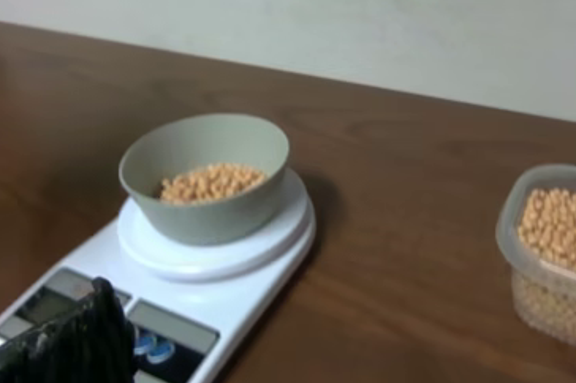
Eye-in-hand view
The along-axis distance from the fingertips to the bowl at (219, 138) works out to 0.31 metres.
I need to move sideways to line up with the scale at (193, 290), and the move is 0.12 metres to the left.
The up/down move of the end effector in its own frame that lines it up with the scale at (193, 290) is 0.16 metres down.
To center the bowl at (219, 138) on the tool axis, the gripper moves 0.12 metres to the left and 0.11 metres down.
